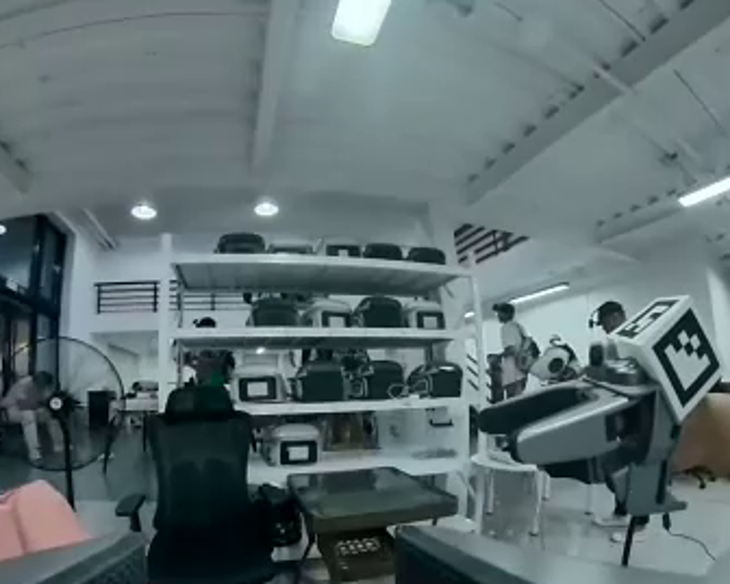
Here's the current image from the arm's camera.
Which is the more distant of the spot at pixel x=174, y=137 and the spot at pixel x=468, y=198?
a. the spot at pixel x=174, y=137 b. the spot at pixel x=468, y=198
b
how far behind the spot at pixel x=66, y=109, depth-wise, is the spot at pixel x=161, y=181?
a. 1.04 meters b. 0.69 meters c. 0.45 meters
b
How far is the spot at pixel x=66, y=109 from the spot at pixel x=174, y=137?
a. 0.23 meters b. 0.42 meters c. 1.38 meters d. 0.76 meters
d
What distance separates the spot at pixel x=429, y=318 from the camera?
a. 7.37 meters b. 2.31 meters c. 4.13 meters
b
The spot at pixel x=227, y=172 closer than 1 meter to the lens?
a. No b. Yes
a
How far away does the spot at pixel x=190, y=565 sit from the point where this was shot?
a. 0.79 meters b. 0.21 meters c. 0.32 meters d. 0.50 meters
a
How distant is the spot at pixel x=429, y=318 from the spot at pixel x=227, y=172?
a. 1.82 meters b. 1.03 meters
a
